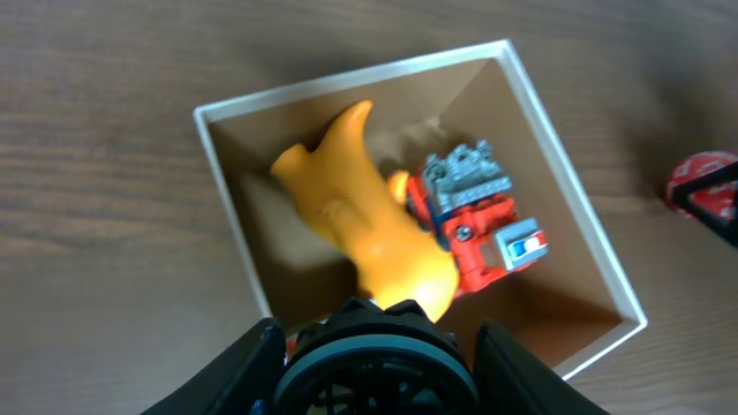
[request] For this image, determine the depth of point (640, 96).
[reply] The depth is 39.8 cm.
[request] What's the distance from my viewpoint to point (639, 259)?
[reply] Depth: 34.3 cm.
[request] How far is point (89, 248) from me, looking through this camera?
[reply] That's 23.5 cm.
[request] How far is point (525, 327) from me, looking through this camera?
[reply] Maybe 28.2 cm.
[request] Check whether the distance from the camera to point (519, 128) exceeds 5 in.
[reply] Yes.
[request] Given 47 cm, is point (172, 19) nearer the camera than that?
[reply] Yes.
